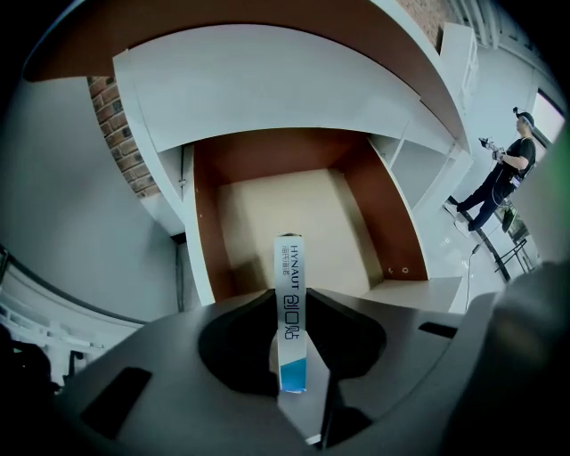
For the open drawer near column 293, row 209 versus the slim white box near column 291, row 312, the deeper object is the open drawer.
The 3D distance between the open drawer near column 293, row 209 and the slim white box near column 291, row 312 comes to 0.169 m.
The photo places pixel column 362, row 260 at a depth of 0.232 m.
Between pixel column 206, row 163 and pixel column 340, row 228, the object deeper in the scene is pixel column 340, row 228.
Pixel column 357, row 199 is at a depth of 0.255 m.
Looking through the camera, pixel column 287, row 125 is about 0.099 m away.
